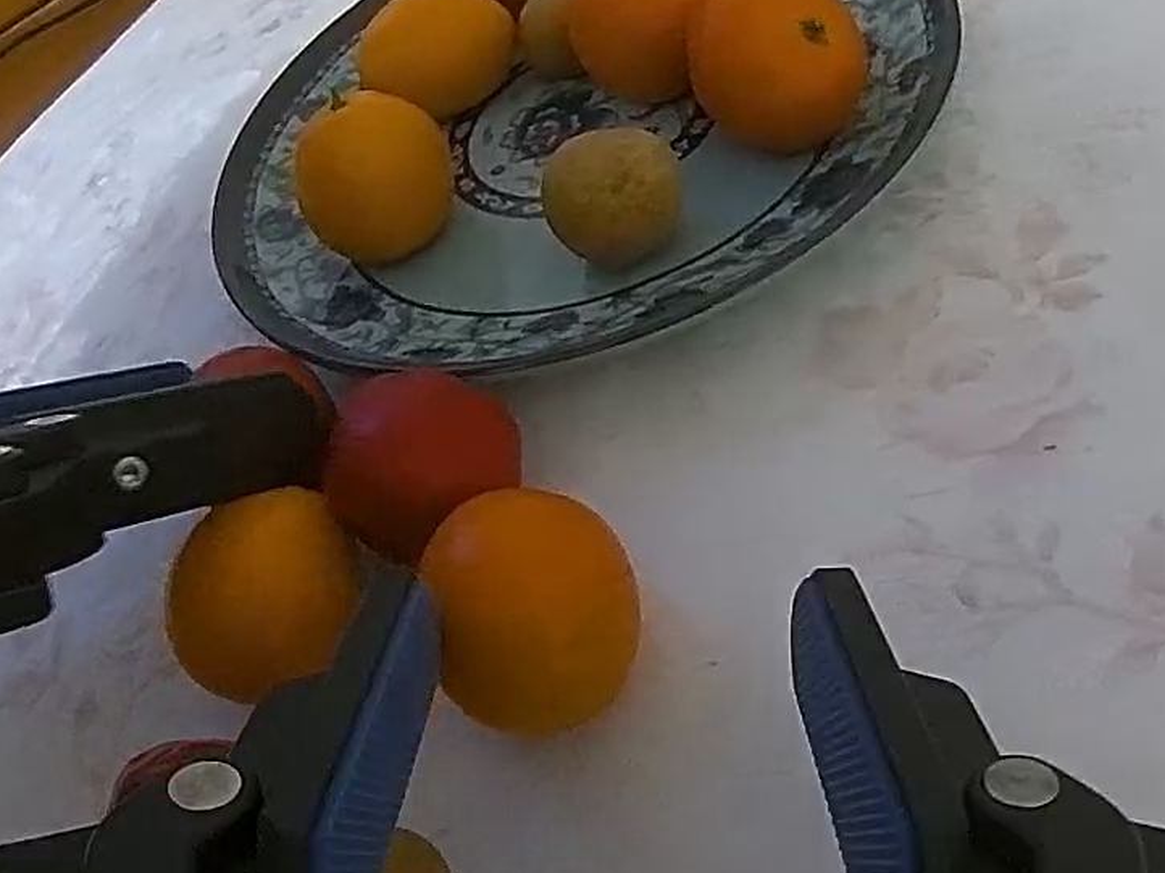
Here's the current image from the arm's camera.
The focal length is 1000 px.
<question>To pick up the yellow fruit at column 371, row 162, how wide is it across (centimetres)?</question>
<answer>roughly 3.3 centimetres</answer>
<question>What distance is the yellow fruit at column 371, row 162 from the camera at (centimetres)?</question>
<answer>roughly 19.5 centimetres</answer>
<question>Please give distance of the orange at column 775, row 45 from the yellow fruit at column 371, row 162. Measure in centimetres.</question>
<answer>roughly 8.3 centimetres</answer>
